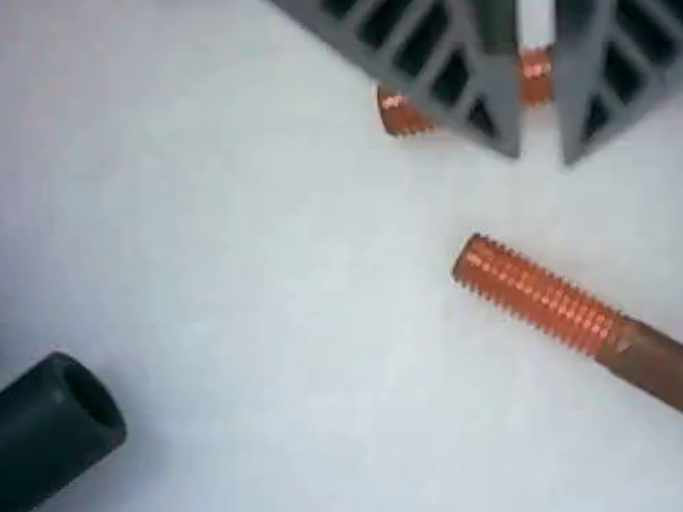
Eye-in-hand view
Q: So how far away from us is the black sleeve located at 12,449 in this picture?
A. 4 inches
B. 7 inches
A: B
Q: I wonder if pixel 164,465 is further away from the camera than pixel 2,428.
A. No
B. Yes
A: B
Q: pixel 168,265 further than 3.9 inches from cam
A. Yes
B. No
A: A
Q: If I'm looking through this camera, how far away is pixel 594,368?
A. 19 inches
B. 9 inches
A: B
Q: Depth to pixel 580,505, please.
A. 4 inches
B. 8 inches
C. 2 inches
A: B
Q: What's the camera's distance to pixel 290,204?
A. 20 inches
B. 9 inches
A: B
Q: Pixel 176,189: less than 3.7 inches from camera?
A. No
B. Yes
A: A
